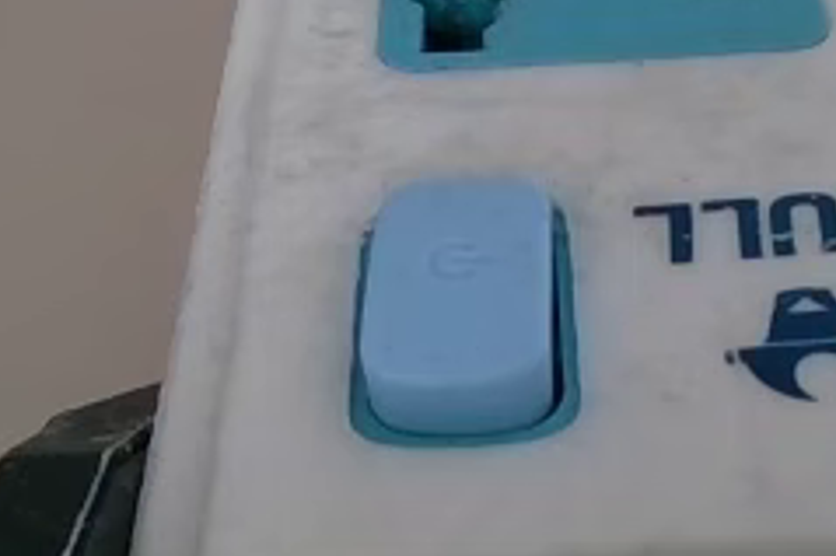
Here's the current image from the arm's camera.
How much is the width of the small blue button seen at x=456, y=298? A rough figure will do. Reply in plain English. To fit around the small blue button seen at x=456, y=298, the fingers should spread 10 mm.
